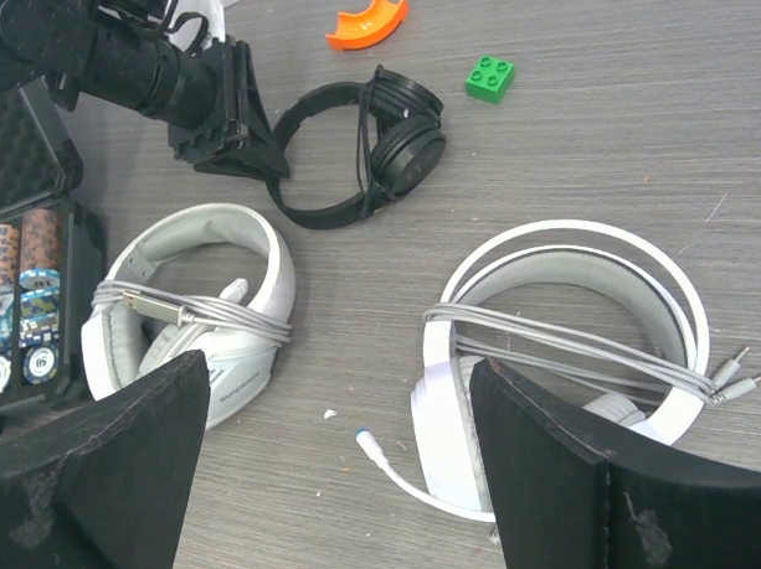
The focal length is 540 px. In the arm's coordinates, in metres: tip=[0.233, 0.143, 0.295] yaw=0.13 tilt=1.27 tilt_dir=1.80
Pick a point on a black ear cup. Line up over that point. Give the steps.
Black ear cup: pixel (407, 151)
Spot straight below the gripper: (441, 446)
Error right in the picture ≈ -0.015 m
Error up in the picture ≈ 0.234 m
Picture right, in the arm's axes = (cos(yaw), sin(yaw)) = (cos(0.13), sin(0.13)) = (0.992, 0.130)
Picture up, in the arm's axes = (-sin(yaw), cos(yaw)) = (-0.130, 0.992)
Move = error right × picture right + error up × picture up = -0.015 × (0.992, 0.130) + 0.234 × (-0.130, 0.992) = (-0.045, 0.230) m
Goal = tip + move = (0.233, 0.143) + (-0.045, 0.230) = (0.188, 0.373) m
Distance to move = √((-0.045)² + 0.230²) = 0.234 m
Lined up before moving (within 0.02 m)? 0.234 ≥ 0.02, so no
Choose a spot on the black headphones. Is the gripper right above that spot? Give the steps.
Black headphones: pixel (404, 105)
Spot straight below the gripper: (441, 446)
Error right in the picture ≈ -0.015 m
Error up in the picture ≈ 0.279 m
Picture right, in the arm's axes = (cos(yaw), sin(yaw)) = (cos(0.13), sin(0.13)) = (0.992, 0.130)
Picture up, in the arm's axes = (-sin(yaw), cos(yaw)) = (-0.130, 0.992)
Move = error right × picture right + error up × picture up = -0.015 × (0.992, 0.130) + 0.279 × (-0.130, 0.992) = (-0.051, 0.275) m
Goal = tip + move = (0.233, 0.143) + (-0.051, 0.275) = (0.182, 0.418) m
Distance to move = √((-0.051)² + 0.275²) = 0.280 m
Lined up (within 0.02 m)? 0.280 ≥ 0.02, so no
